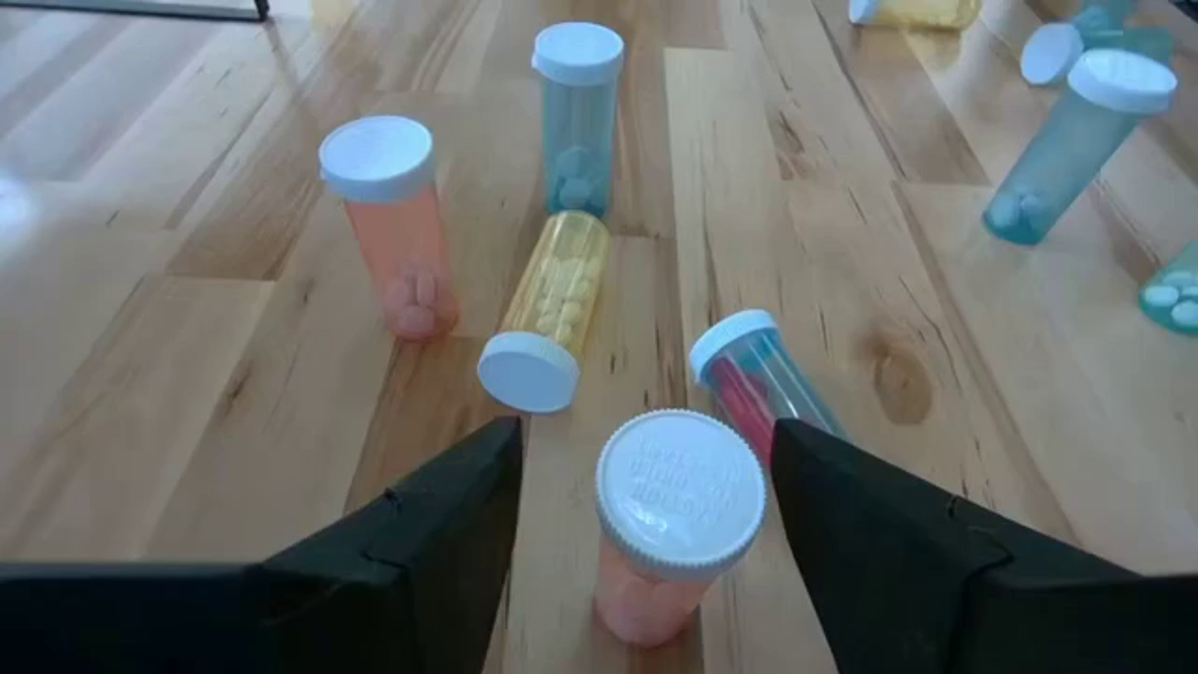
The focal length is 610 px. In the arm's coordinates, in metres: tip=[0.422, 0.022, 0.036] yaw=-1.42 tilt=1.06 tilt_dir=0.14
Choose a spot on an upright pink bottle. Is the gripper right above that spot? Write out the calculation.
Upright pink bottle: pixel (674, 532)
Going straight down, the gripper lands at: (658, 447)
Gap right in the picture ≈ 0.000 m
Gap up in the picture ≈ -0.021 m
Picture right, in the arm's axes = (cos(yaw), sin(yaw)) = (cos(-1.42), sin(-1.42)) = (0.150, -0.989)
Picture up, in the arm's axes = (-sin(yaw), cos(yaw)) = (0.989, 0.150)
Move = gap right × picture right + gap up × picture up = 0.000 × (0.150, -0.989) + (-0.021) × (0.989, 0.150) = (-0.021, -0.003) m
New position = tip + move = (0.422, 0.022) + (-0.021, -0.003) = (0.401, 0.019) m
Length of the move = √((-0.021)² + (-0.003)²) = 0.021 m
Lined up (within 0.02 m)? 0.021 ≥ 0.02, so no
